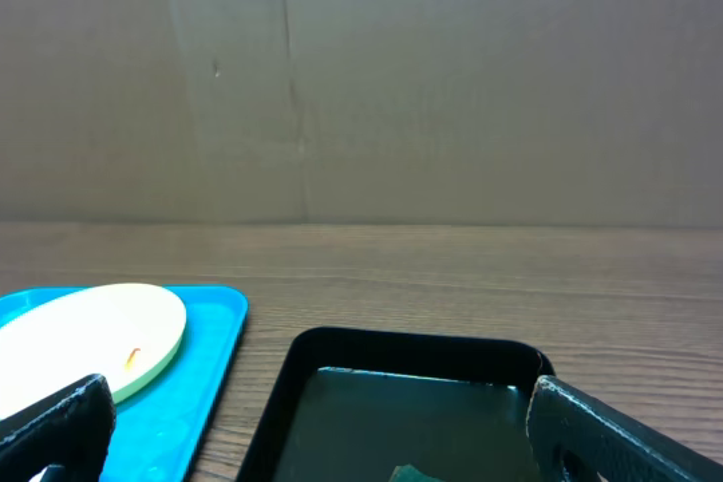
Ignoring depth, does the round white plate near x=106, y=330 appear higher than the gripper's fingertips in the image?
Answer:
Yes.
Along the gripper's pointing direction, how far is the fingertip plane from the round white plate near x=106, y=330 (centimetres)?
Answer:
Estimated 28.0 cm.
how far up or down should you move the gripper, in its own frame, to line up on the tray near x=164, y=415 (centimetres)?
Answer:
The up/down move of the end effector in its own frame that lines it up with the tray near x=164, y=415 is 18.9 cm down.
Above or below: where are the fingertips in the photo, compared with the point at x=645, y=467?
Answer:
The fingertips appear above the point at x=645, y=467 in the photo.
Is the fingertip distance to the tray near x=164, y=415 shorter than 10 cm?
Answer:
no
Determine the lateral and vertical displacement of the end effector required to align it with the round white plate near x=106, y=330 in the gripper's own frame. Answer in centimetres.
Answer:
You'd move 21.3 cm to the left and 18.9 cm down.
